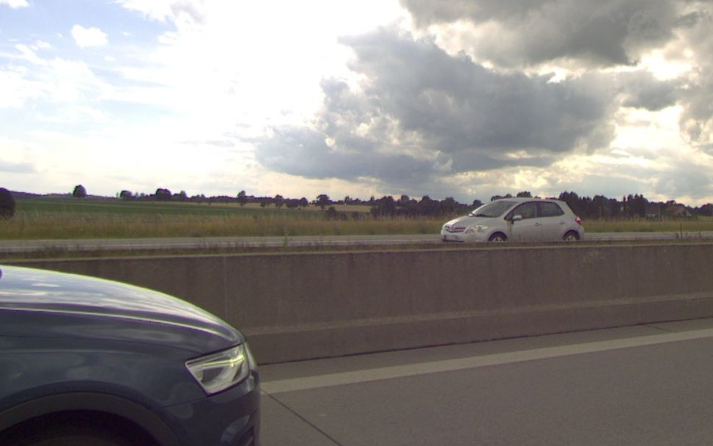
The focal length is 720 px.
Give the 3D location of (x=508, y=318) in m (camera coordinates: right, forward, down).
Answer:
(1.72, 7.60, 0.97)

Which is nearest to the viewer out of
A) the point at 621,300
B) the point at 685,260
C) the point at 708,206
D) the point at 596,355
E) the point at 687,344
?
the point at 596,355

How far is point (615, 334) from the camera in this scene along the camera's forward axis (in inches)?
293

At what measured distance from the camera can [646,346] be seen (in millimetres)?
6882

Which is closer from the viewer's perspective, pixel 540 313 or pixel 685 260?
pixel 540 313

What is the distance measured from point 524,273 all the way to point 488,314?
0.70 m

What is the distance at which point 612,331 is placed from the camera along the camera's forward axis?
7.73 meters

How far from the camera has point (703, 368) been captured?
240 inches

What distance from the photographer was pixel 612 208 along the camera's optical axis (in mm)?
20716

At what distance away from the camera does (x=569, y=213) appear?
19807 mm

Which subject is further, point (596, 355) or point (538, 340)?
point (538, 340)

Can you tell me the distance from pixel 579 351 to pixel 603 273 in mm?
1907

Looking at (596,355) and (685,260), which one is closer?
(596,355)

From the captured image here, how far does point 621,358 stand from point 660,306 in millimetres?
2571

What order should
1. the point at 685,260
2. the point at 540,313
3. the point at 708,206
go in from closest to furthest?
the point at 540,313 < the point at 685,260 < the point at 708,206

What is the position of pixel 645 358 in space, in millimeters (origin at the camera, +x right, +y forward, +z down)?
(2701, 6418, 1170)

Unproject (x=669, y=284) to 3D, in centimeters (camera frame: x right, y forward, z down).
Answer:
(404, 886, 74)

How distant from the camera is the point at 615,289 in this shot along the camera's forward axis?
841cm

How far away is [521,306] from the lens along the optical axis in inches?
302

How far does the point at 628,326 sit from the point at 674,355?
145 centimetres

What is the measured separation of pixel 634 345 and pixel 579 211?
44.1 feet

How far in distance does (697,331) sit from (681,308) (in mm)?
1136

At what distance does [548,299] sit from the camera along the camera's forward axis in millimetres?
7899
